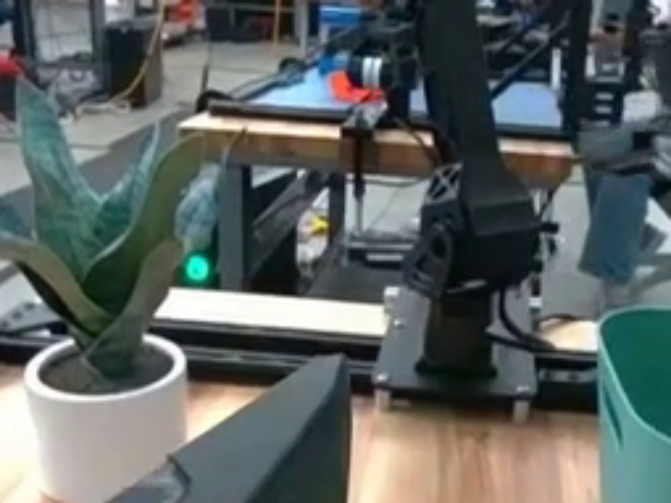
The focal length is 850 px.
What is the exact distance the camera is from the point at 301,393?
0.308 feet

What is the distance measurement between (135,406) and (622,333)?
307 mm

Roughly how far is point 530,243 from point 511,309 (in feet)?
0.248

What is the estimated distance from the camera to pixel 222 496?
0.071m

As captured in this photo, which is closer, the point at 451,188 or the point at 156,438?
the point at 156,438

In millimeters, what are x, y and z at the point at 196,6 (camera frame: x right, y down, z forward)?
(-836, -1517, 5479)

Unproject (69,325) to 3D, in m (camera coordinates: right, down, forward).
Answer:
(-0.155, 0.044, 0.539)

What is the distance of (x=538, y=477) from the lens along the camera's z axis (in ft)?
1.864

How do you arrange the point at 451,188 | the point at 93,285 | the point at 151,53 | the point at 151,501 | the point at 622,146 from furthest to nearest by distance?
the point at 151,53, the point at 451,188, the point at 622,146, the point at 93,285, the point at 151,501

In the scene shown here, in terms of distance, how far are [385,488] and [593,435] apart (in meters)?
0.167

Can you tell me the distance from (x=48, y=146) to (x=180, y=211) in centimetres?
9.3

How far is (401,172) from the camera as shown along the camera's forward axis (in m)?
1.672

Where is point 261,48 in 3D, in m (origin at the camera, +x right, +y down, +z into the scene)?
(-0.435, -1.265, 5.465)

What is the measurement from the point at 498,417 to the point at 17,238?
1.168 ft

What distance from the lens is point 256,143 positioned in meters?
1.699

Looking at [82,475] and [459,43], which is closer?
[82,475]

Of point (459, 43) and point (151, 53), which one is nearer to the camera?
point (459, 43)

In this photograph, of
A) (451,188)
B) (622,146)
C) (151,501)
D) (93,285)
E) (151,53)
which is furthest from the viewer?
(151,53)

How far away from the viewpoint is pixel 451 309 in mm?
652

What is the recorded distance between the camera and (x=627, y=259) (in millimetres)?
591

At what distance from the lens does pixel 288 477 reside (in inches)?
3.10

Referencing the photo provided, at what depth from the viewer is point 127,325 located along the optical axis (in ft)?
1.762

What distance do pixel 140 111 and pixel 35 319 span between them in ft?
15.718
